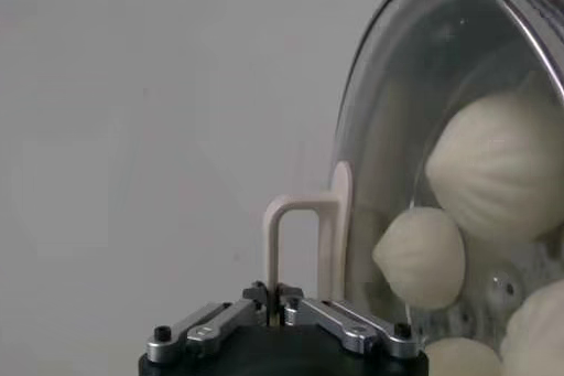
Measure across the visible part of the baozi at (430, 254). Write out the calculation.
True size ≈ 6.1 cm
Edge pixels: (388, 282), (459, 237)
Size in pixels = √((459 - 388)² + (282 - 237)²) = 84 px
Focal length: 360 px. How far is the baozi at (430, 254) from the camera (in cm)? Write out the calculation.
Distance = focal length · true size / size in pixels = 360 · 6.1 / 84 = 26.1 cm
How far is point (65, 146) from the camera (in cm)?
50.4
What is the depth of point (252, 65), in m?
0.488
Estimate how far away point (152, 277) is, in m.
0.520
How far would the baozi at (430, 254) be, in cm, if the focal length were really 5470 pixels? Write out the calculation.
Distance = focal length · true size / size in pixels = 5470 · 6.1 / 84 = 397.2 cm
